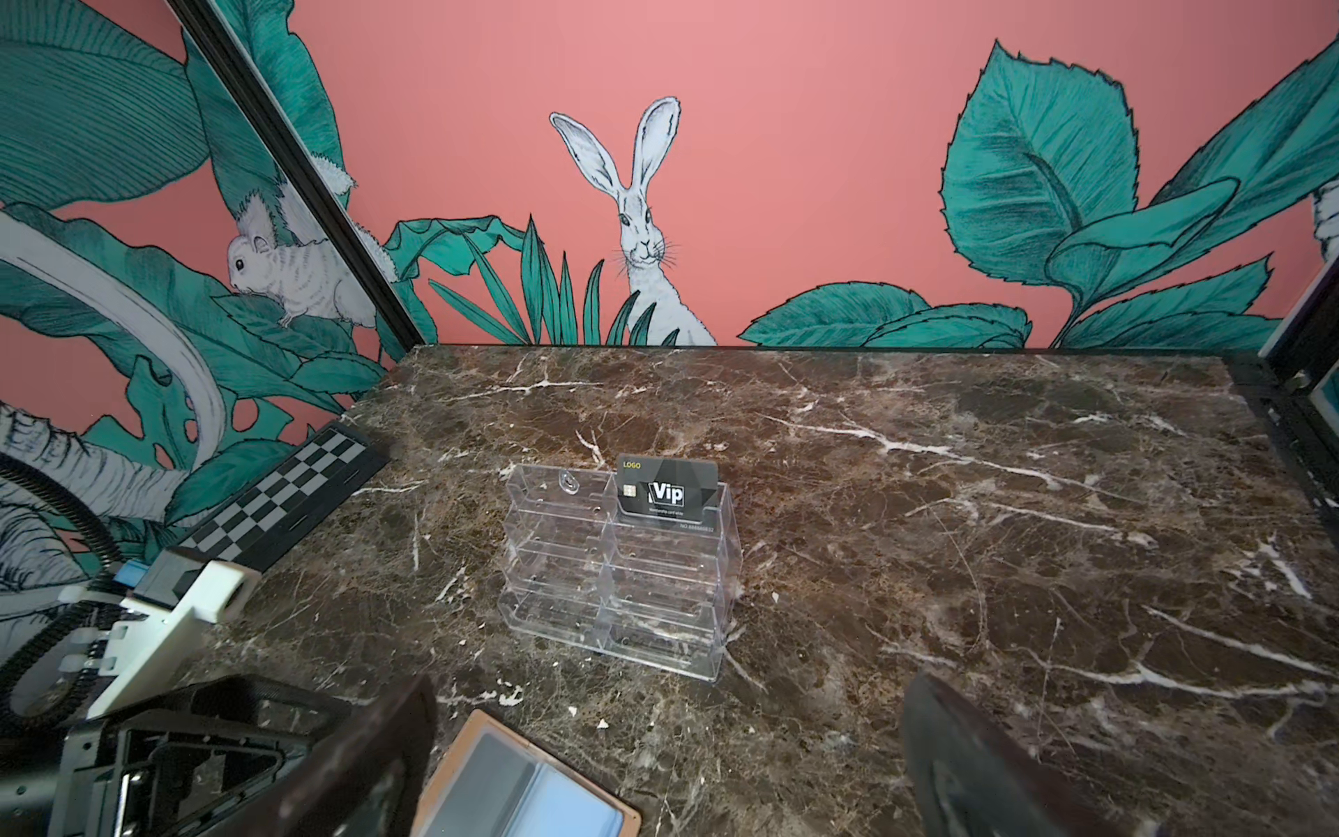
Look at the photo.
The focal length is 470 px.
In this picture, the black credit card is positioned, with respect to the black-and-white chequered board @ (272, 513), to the right.
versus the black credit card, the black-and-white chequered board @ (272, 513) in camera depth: farther
